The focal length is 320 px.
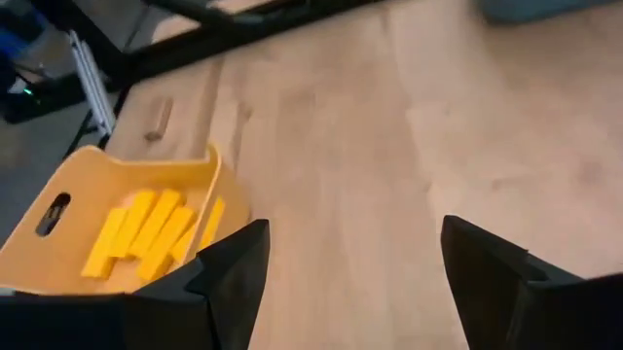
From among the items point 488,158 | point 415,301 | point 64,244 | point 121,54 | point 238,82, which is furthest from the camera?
point 121,54

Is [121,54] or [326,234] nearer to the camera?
[326,234]

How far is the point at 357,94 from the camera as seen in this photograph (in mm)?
352

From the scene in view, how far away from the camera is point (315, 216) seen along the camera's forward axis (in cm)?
28.6

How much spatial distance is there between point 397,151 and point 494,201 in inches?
3.62

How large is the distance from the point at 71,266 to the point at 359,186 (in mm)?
307

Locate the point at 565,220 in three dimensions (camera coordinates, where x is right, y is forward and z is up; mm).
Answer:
(177, 220, -31)

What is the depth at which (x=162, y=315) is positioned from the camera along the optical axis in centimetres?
4.4

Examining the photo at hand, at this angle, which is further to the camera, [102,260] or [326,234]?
[102,260]

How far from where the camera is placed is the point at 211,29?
501 mm

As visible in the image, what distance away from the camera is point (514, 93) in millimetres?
287

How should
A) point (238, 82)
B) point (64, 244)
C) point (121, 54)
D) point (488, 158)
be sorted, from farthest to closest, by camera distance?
point (121, 54) > point (238, 82) > point (64, 244) > point (488, 158)

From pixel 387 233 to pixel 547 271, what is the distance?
19.1 centimetres

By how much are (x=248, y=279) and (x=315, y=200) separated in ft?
0.700

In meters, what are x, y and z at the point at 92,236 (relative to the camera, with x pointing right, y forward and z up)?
(-0.242, 0.343, -0.066)

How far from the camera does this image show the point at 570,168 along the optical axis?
237 millimetres

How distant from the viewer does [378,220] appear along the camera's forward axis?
0.265m

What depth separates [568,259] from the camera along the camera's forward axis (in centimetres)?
20.7

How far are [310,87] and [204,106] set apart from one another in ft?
0.510

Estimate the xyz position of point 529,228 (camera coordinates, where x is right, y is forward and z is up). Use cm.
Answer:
(15.5, 22.4, -3.8)

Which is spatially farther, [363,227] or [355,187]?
[355,187]

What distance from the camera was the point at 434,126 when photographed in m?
0.296

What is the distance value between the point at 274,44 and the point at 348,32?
11.3 cm
